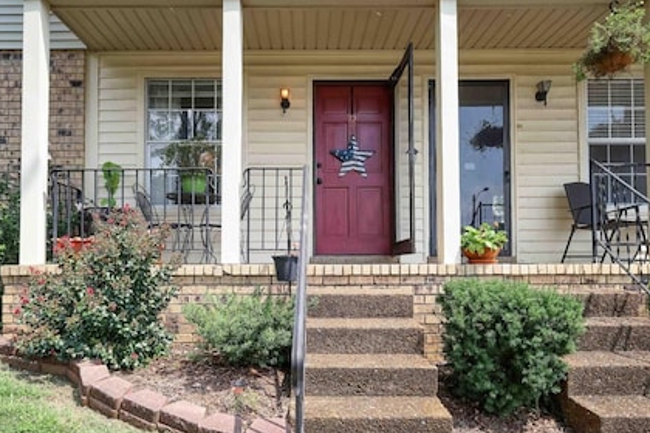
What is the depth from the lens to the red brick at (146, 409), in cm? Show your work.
Opposite edges: (122, 399), (160, 415)
Physical size parallel to the image plane ≈ 21.9 cm
Size in the image = √((160 − 122)² + (415 − 399)²) = 41 px
Focal length ≈ 540 px
Depth = focal length × physical size ÷ size in the image = 540 × 21.9 ÷ 41 = 288.4 cm
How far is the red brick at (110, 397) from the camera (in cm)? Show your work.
Opposite edges: (116, 376), (98, 412)
Physical size parallel to the image plane ≈ 22.7 cm
Size in the image = √((116 − 98)² + (412 − 376)²) = 40 px
Depth = focal length × physical size ÷ size in the image = 540 × 22.7 ÷ 40 = 306.4 cm
